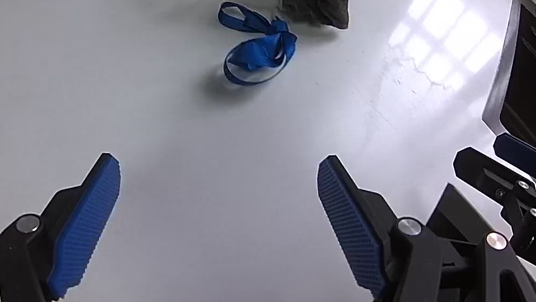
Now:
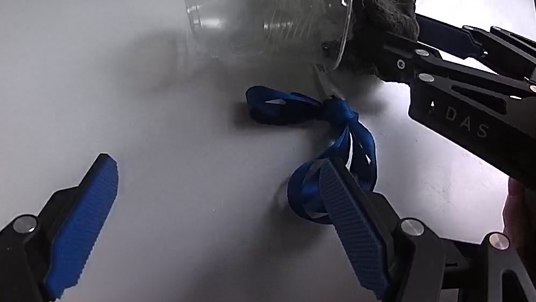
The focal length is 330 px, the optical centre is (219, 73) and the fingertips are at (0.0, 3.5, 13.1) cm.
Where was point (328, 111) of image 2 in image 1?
[273, 26]
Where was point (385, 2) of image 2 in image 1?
out of view
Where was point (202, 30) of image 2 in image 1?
out of view
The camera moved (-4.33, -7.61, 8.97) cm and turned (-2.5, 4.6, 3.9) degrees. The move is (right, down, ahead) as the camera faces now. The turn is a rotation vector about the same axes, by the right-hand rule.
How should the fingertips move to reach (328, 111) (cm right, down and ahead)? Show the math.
In image 1: (273, 26)
Lens distortion: small
Without the rotation = (273, 26) rotated by (2.5, -4.6, -3.9) degrees = (243, 9)
Disparity in y = 9 - 111 = -102 px
Pixels from centre = 9 - 73 = -64 px
Depth = (focal length × move down - pixels from centre × move ahead) / disparity = (330 × (-7.61) - (-64) × 8.97) / (-102) = (-2511.3 - (-574.08)) / (-102) = -1937.22 / (-102) = 19.0 cm
Right of the camera ≈ 6.6 cm
Down from the camera ≈ 2.3 cm
Offset = (right, down, depth) - fingertips = (6.6, 2.3, 19.0) - (0.0, 3.5, 13.1) = (6.6, -1.2, 5.9) cm
Between the fingers? no
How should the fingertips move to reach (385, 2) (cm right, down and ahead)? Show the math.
In image 1: out of view, so can't triangulate
Depth ≈ 16.3 cm
Right of the camera ≈ 9.2 cm
Down from the camera ≈ -3.9 cm
Offset = (right, down, depth) - fingertips = (9.2, -3.9, 16.3) - (0.0, 3.5, 13.1) = (9.2, -7.4, 3.2) cm
Between the fingers? no
